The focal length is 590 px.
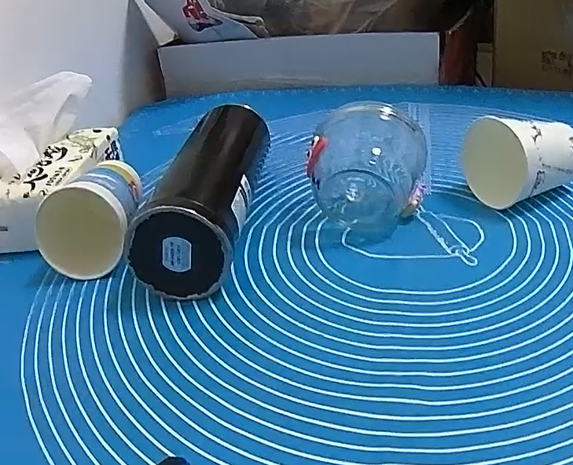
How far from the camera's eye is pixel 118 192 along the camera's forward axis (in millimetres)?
410

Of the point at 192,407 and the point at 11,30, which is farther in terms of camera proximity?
the point at 11,30

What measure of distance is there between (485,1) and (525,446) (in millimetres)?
718

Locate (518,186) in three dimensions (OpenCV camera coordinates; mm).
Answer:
(163, -36, 395)

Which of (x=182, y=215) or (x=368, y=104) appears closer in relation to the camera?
(x=182, y=215)

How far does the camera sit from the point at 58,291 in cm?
40.2

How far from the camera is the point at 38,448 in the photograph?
0.912ft

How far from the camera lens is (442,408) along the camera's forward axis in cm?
26.7

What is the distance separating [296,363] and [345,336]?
0.106 ft

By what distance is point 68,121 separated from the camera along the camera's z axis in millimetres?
504

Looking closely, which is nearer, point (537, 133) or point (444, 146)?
point (537, 133)

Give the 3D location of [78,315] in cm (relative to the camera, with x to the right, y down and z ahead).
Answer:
(-14.0, 5.0, 37.3)

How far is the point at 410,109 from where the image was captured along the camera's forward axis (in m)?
0.618

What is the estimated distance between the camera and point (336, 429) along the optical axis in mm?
266

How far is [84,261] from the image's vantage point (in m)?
0.404

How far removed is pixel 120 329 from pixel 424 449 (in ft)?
0.662

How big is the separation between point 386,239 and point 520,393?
0.535ft

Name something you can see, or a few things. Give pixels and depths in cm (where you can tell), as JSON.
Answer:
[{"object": "blue silicone mat", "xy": [391, 363], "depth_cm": 30.0}, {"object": "white printed paper cup", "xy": [520, 160], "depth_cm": 38.7}, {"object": "clear plastic cup", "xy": [371, 176]}]
